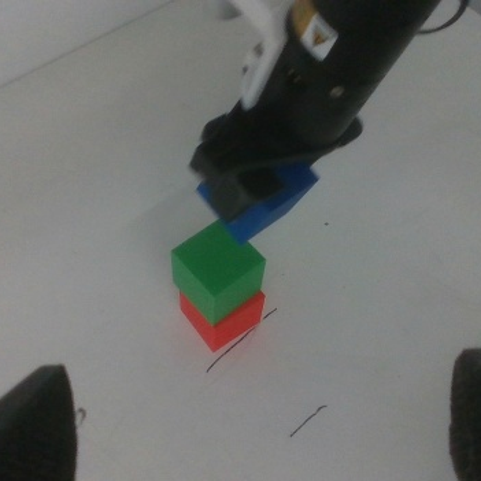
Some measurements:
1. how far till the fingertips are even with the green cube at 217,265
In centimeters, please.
About 29.3 centimeters
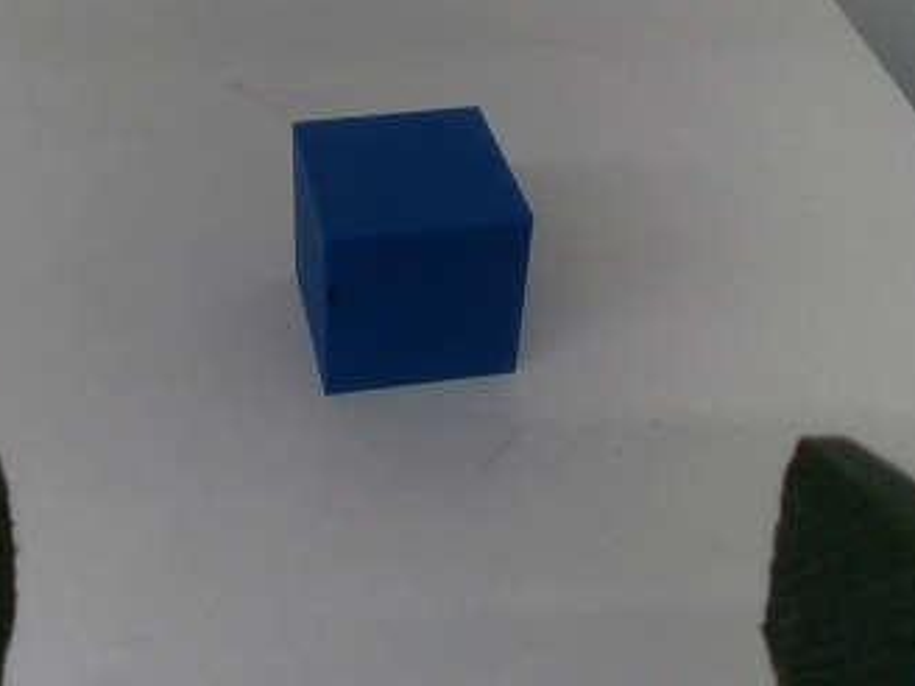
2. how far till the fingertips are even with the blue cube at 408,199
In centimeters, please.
About 17.6 centimeters
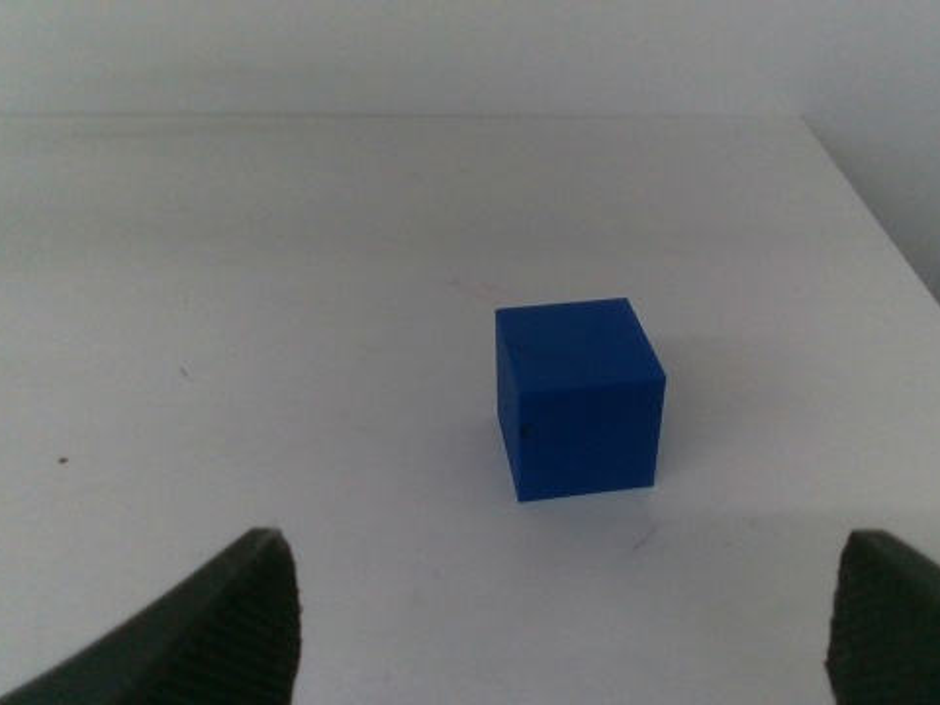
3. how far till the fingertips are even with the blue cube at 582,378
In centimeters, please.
About 16.7 centimeters
